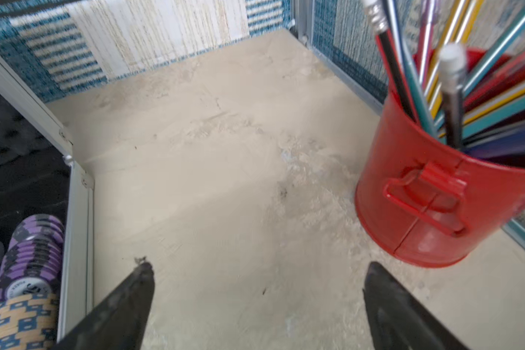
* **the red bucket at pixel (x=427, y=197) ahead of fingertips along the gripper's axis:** 4.9 cm
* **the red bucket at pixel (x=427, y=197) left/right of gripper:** Right
